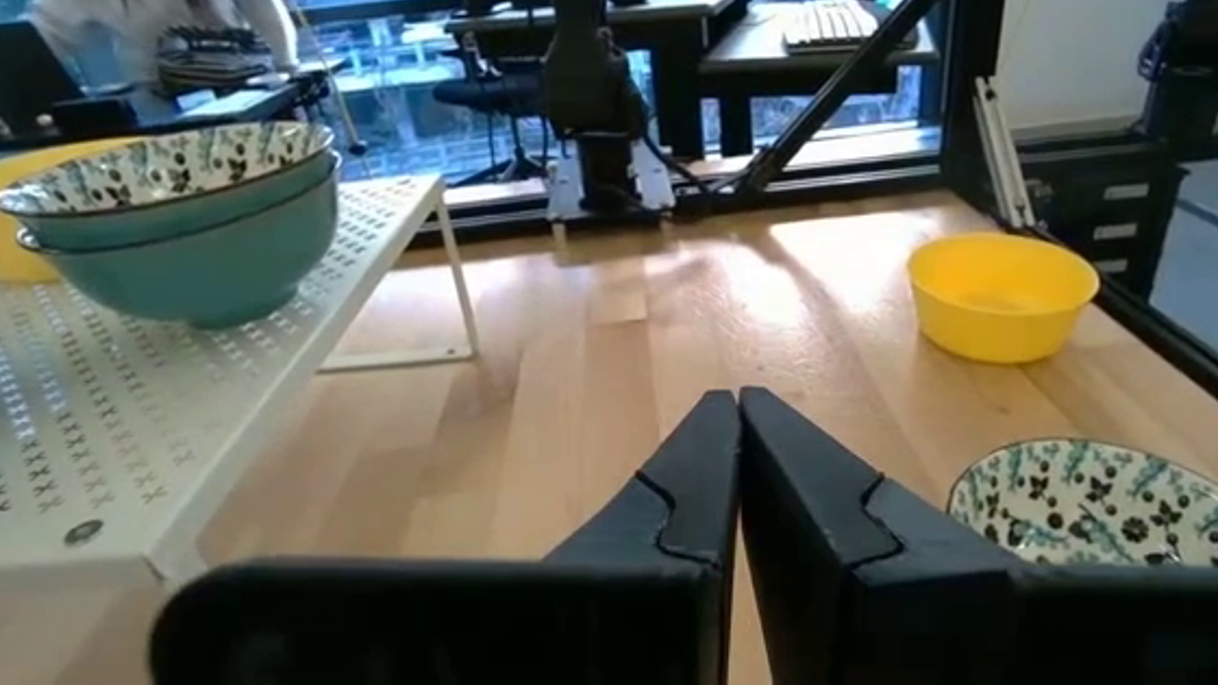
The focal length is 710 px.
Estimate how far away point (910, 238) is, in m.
0.646
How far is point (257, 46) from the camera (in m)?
2.225
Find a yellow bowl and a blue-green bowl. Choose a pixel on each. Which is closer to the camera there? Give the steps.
Yellow bowl: at (1003, 285), depth ~ 51.1 cm
Blue-green bowl: at (212, 279), depth ~ 27.4 cm
Comparison: 27.4 < 51.1
Answer: blue-green bowl
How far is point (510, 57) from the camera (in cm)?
116.2
